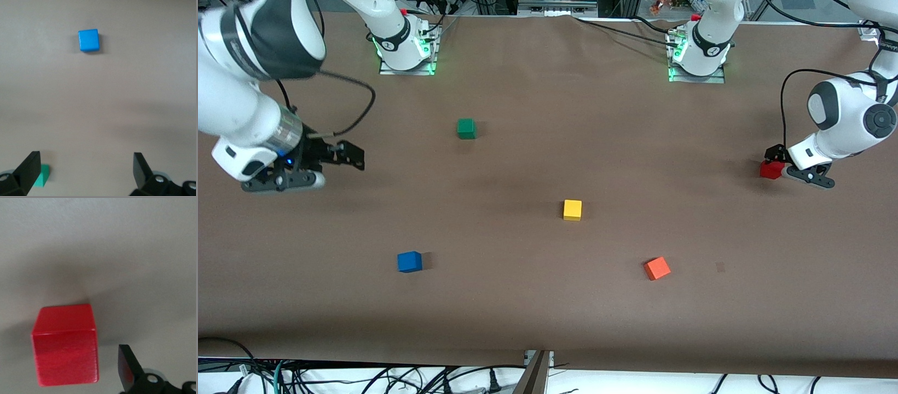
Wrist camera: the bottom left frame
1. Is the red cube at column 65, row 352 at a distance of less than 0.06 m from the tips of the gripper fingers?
Yes.
